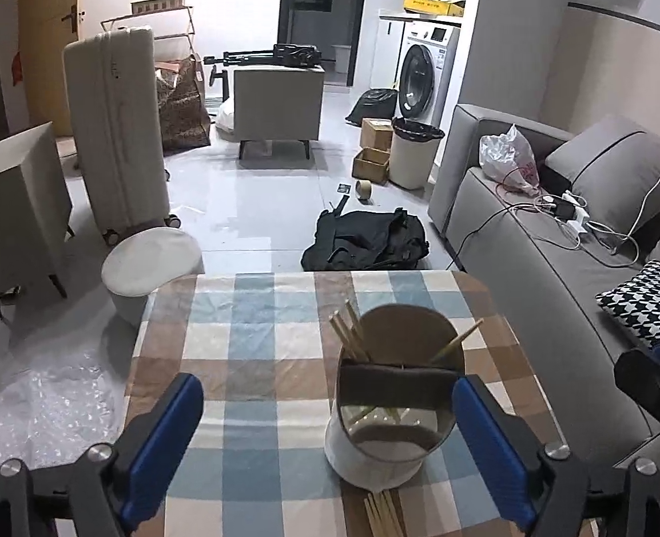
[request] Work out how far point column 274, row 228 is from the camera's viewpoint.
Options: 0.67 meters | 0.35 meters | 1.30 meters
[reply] 1.30 meters
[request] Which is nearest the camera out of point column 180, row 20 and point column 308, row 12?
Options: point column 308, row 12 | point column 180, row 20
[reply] point column 180, row 20
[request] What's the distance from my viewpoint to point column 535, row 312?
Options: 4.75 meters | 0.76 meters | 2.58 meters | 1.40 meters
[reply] 0.76 meters
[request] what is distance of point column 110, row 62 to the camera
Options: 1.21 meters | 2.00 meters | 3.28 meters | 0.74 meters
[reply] 0.74 meters
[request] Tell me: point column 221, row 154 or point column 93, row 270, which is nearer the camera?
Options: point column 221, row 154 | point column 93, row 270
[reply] point column 93, row 270
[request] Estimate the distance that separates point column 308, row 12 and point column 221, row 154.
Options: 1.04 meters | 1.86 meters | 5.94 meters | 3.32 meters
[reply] 3.32 meters
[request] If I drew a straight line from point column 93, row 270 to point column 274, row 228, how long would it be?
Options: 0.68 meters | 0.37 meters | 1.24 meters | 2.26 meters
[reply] 0.68 meters
